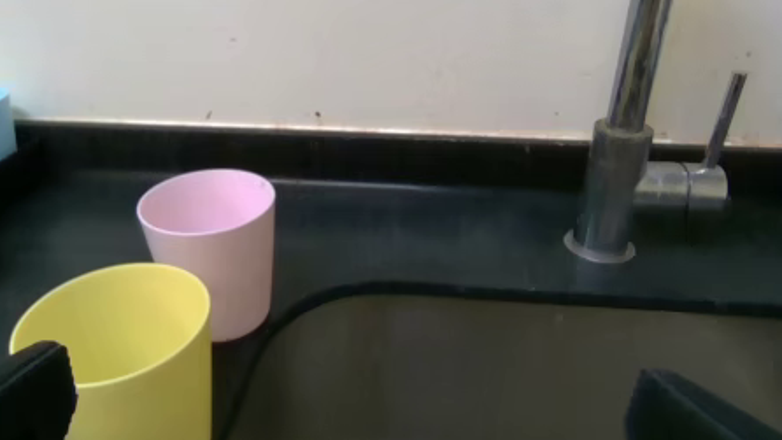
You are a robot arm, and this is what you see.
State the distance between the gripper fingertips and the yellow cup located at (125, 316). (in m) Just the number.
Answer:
0.199
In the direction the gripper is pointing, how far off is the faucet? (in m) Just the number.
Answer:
0.262
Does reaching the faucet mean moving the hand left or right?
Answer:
right
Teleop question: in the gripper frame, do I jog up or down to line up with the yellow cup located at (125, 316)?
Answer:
down
